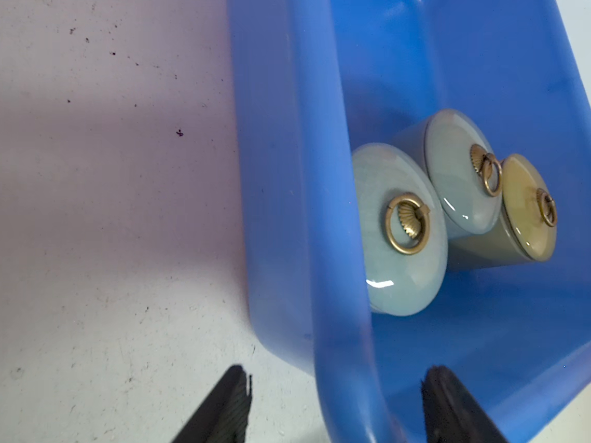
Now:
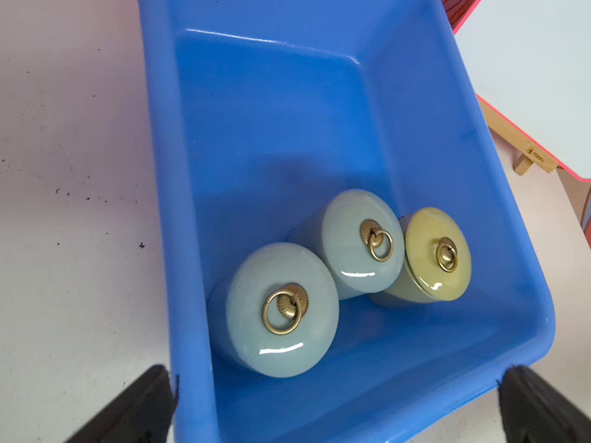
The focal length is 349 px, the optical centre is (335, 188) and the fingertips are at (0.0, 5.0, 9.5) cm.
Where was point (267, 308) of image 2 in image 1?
[389, 217]
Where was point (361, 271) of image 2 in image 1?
[462, 207]
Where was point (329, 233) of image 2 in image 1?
[433, 152]
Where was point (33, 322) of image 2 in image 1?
[24, 200]
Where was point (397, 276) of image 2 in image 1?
[495, 221]
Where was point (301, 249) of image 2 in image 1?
[410, 159]
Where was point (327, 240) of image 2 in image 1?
[432, 160]
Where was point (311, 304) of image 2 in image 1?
[431, 225]
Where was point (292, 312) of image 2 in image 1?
[416, 228]
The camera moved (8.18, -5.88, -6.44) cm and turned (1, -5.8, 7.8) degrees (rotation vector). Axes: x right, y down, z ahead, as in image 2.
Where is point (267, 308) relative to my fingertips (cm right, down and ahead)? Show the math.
In image 1: (389, 217)
Lens distortion: small
Without the rotation = (389, 217) rotated by (-1, 5.8, -7.8) degrees = (430, 214)
Parallax in x = 430 - 267 = 163 px
Pixels from centre = 430 - 335 = 95 px
Depth = (focal length · move right - pixels from centre · move ahead) / parallax = (349 · 8.18 - 95 · (-6.44)) / 163 = (2854.82 - (-611.8)) / 163 = 3466.62 / 163 = 21.3 cm
Right of the camera ≈ -4.1 cm
Down from the camera ≈ 6.8 cm
From the fingertips = (right, down, depth) - fingertips = (-4.1, 6.8, 21.3) - (0.0, 5.0, 9.5) = (-4.1, 1.8, 11.8) cm
Would the fingertips close on that exact spot? no
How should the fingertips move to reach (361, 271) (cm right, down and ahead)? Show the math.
In image 1: (462, 207)
Lens distortion: small
Without the rotation = (462, 207) rotated by (-1, 5.8, -7.8) degrees = (506, 193)
Parallax in x = 506 - 361 = 145 px
Pixels from centre = 506 - 335 = 171 px
Depth = (focal length · move right - pixels from centre · move ahead) / parallax = (349 · 8.18 - 171 · (-6.44)) / 145 = (2854.82 - (-1101.24)) / 145 = 3956.06 / 145 = 27.3 cm
Right of the camera ≈ 2.0 cm
Down from the camera ≈ 6.0 cm
From the fingertips = (right, down, depth) - fingertips = (2.0, 6.0, 27.3) - (0.0, 5.0, 9.5) = (2.0, 1.0, 17.8) cm
Would the fingertips close on that exact spot? no
